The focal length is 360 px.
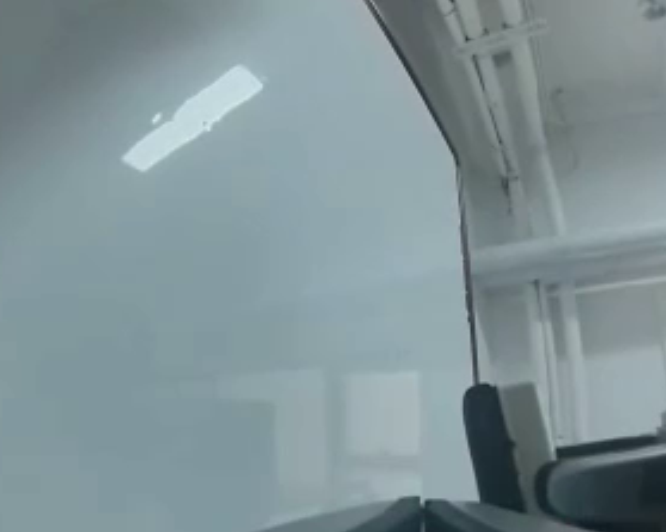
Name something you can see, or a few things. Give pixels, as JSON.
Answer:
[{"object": "board", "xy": [65, 261]}]

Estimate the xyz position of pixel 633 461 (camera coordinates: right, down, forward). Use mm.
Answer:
(124, 81, 103)

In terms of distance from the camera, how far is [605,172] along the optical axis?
1.933 metres

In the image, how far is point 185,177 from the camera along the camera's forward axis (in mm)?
172

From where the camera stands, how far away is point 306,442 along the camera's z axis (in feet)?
0.646

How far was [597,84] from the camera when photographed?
2019 mm

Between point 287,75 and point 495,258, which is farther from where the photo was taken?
point 495,258

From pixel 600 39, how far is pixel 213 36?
266.4 cm

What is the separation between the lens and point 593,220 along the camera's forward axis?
186.7 centimetres

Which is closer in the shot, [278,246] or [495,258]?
[278,246]

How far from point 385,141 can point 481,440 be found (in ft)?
1.066

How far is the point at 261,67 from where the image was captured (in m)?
0.232

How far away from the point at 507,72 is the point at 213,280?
2288 millimetres

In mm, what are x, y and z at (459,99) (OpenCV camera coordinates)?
(803, -1160, 2272)

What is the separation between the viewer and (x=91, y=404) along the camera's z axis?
4.56 inches

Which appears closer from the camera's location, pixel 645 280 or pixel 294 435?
pixel 294 435

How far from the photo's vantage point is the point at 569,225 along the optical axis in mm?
1926

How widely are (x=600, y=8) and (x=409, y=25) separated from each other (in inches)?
46.03
